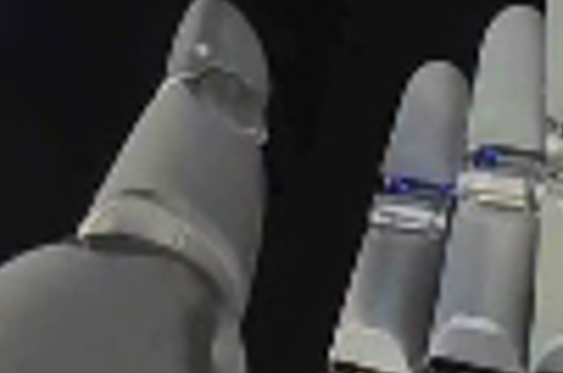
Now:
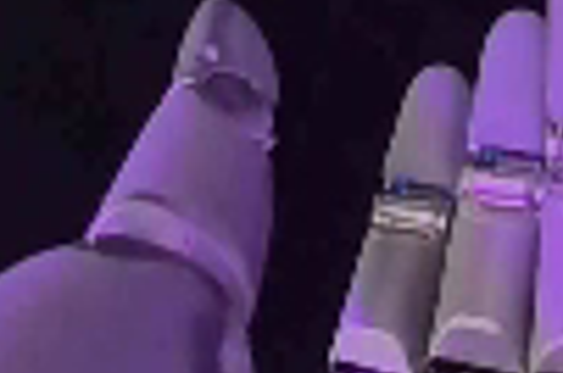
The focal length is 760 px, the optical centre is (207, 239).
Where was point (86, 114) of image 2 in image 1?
[112, 83]
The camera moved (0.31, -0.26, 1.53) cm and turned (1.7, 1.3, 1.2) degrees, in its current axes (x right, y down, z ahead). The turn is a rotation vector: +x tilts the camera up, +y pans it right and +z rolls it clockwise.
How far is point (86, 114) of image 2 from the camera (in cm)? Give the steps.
Same point in image 1: (112, 83)
Lens distortion: too large to triangulate
Depth ≈ 63.5 cm
